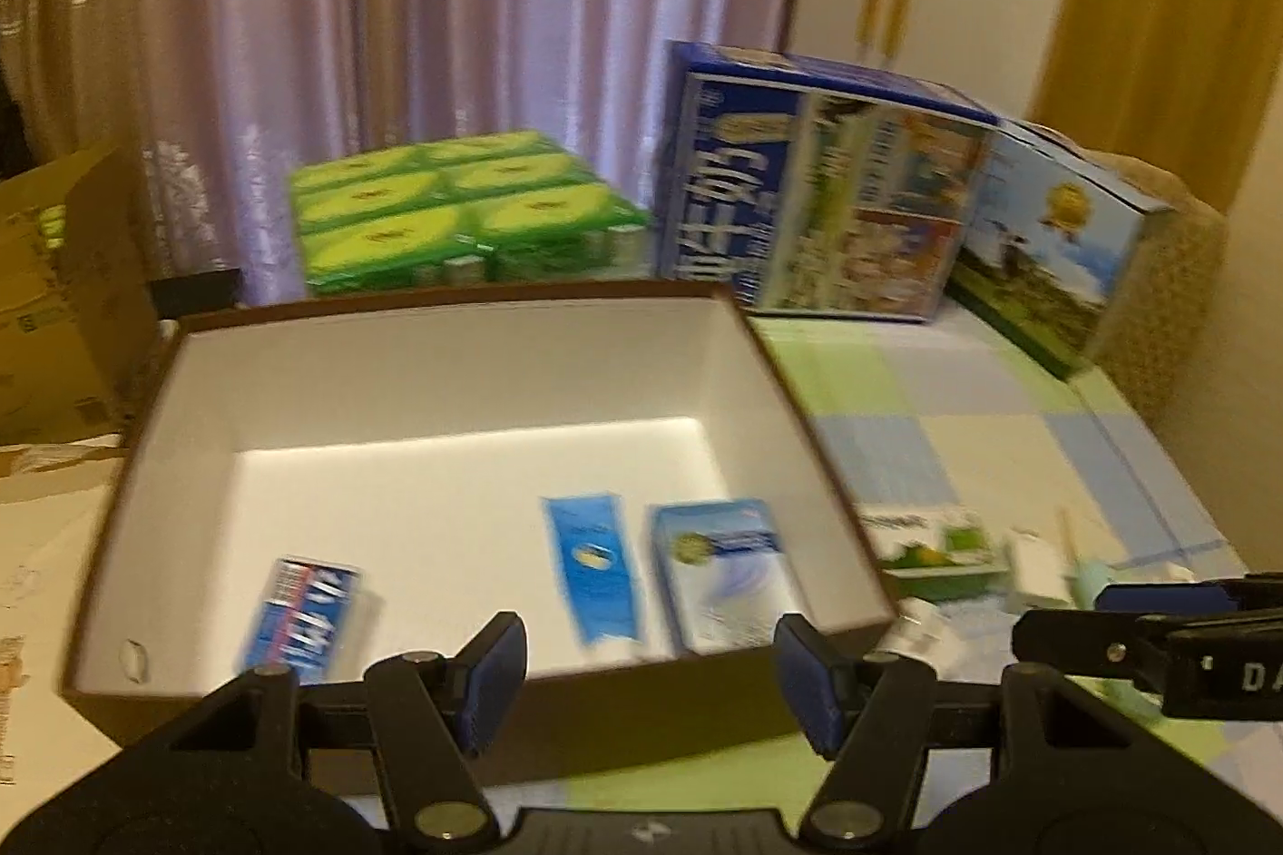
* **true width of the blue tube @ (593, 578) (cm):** 4.0
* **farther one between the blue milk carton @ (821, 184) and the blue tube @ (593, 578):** blue milk carton
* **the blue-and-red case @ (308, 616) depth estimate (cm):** 30.6
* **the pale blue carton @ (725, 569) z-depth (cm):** 35.0
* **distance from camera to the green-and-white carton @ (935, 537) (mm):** 396
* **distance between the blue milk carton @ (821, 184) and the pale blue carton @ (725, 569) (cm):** 33.8
